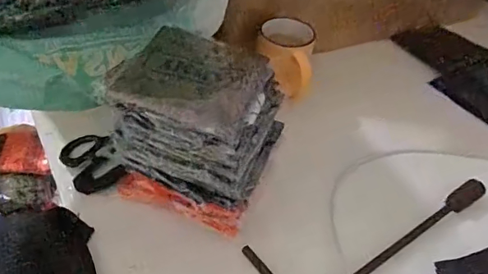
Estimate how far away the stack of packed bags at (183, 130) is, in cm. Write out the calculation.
Edges: (106, 76), (278, 140)
Real span ~ 19.9 cm
Apparent span = sqrt((278 - 106)**2 + (140 - 76)**2) = 184 px
Focal length ~ 460 px
Depth = focal length * real span / apparent span = 460 * 19.9 / 184 = 49.8 cm
